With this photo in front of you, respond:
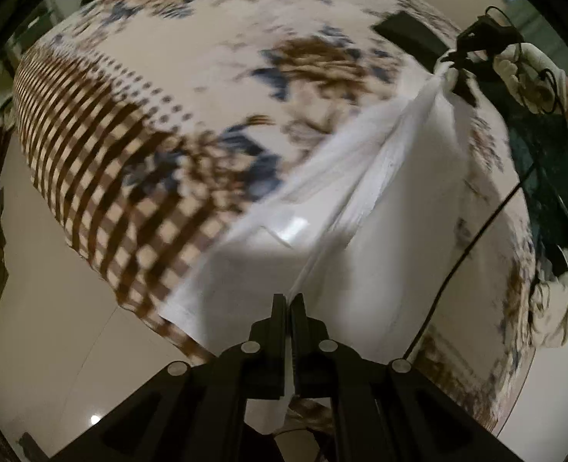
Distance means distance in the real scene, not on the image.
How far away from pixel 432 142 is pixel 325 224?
0.21m

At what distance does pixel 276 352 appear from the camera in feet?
0.24

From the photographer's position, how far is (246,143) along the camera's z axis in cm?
21.6

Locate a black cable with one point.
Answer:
(475, 238)

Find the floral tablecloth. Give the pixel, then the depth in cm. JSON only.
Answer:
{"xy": [214, 73], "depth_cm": 22.2}

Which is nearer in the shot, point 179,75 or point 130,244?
point 130,244

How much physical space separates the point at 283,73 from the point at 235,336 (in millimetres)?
296

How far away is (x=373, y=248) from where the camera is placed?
0.655 feet

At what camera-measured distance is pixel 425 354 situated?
0.685 feet

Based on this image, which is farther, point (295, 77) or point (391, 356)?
point (295, 77)

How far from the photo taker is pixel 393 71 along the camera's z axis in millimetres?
321

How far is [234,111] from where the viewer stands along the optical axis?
0.22 m

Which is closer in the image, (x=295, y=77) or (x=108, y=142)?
(x=108, y=142)

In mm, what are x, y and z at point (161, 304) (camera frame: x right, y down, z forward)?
(-102, 61, 170)

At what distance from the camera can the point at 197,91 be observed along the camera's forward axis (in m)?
0.21

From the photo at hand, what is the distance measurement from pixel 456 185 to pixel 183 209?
33.7 centimetres

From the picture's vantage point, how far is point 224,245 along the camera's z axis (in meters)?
0.19

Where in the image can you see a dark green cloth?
(552, 169)

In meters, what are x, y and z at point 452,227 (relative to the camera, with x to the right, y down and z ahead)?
(0.212, -0.006, 0.241)

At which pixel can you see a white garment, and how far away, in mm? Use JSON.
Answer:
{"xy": [379, 215], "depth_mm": 208}

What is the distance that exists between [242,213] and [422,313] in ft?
0.69

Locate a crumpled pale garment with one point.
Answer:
[552, 315]
